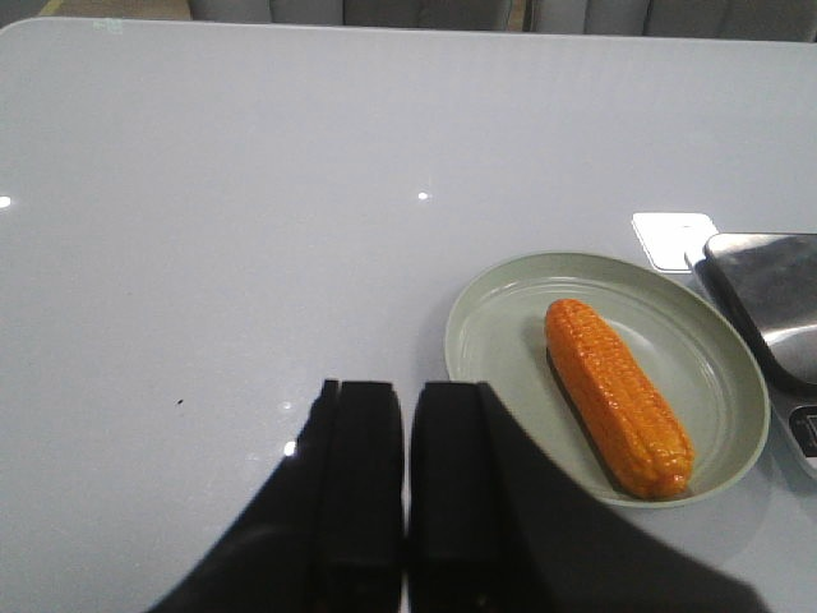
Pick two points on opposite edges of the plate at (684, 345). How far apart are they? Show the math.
Actual span ≈ 19.6 cm
Opposite edges: (491, 268), (742, 474)
Span in the image = sqrt((742 - 491)^2 + (474 - 268)^2) = 325 px
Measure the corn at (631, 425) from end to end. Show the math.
Actual span ≈ 13.4 cm
Opposite edges: (553, 303), (676, 494)
Span in the image = sqrt((676 - 553)^2 + (494 - 303)^2) = 227 px
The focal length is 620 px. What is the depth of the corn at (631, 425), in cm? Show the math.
Depth = focal length * actual span / span in the image = 620 * 13.4 / 227 = 36.6 cm
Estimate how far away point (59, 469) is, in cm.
35.2
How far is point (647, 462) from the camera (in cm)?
32.9
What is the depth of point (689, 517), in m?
0.353
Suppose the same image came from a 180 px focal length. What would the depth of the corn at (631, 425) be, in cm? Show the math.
Depth = focal length * actual span / span in the image = 180 * 13.4 / 227 = 10.6 cm
